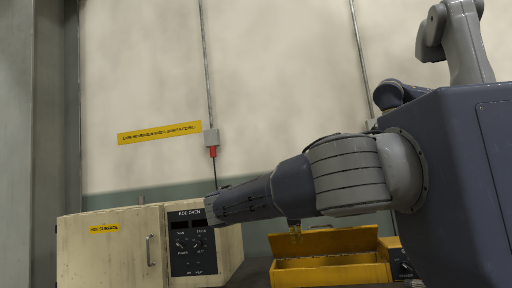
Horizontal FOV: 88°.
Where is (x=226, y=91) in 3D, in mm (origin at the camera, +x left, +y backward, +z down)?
(194, -1749, -345)

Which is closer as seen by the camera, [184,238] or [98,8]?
[184,238]

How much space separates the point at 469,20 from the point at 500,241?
34.8cm

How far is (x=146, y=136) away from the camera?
1.807 m

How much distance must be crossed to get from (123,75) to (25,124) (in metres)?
0.653

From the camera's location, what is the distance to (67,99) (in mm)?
1939

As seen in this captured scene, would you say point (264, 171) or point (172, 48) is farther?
point (172, 48)

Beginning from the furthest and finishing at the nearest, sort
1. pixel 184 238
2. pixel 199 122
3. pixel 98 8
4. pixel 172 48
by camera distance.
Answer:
pixel 98 8, pixel 172 48, pixel 199 122, pixel 184 238

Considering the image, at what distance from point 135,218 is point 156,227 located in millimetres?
113

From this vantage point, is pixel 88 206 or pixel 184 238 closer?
pixel 184 238

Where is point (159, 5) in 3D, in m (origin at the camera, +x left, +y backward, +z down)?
(0.701, -1.932, -1.007)

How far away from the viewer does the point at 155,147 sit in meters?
1.789

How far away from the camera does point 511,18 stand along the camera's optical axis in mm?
1494

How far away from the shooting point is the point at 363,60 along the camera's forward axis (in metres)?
1.594

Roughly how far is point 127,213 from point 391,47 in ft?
5.600

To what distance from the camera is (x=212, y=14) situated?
1.843 m

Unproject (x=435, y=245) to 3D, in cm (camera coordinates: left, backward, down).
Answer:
(-24.9, -36.8, 14.1)

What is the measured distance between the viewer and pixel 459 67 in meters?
0.444

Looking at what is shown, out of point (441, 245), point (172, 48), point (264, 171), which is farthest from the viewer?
point (172, 48)

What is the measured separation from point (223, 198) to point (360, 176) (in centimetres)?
39.0

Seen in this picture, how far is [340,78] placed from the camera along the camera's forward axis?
5.328ft

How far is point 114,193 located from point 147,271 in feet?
2.702

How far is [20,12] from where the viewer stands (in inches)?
65.90
